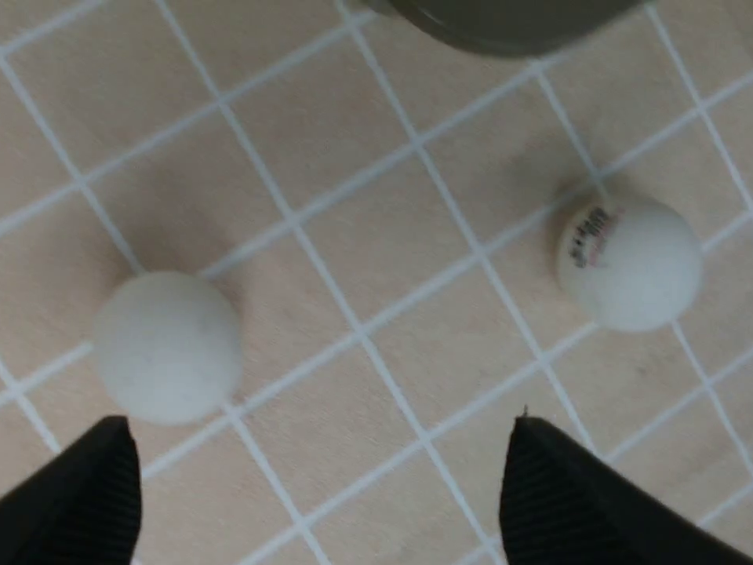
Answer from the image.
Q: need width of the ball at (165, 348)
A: ~3.7 cm
